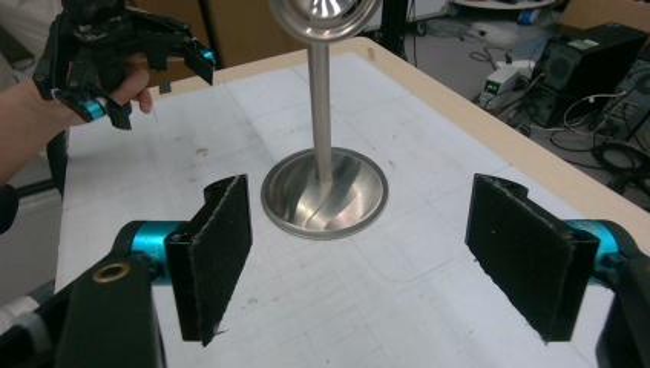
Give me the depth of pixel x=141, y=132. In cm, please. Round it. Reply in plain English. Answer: Measured from the camera, pixel x=141, y=132 is 49 centimetres away.
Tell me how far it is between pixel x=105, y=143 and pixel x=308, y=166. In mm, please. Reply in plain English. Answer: The estimated distance from pixel x=308, y=166 to pixel x=105, y=143 is 304 millimetres.
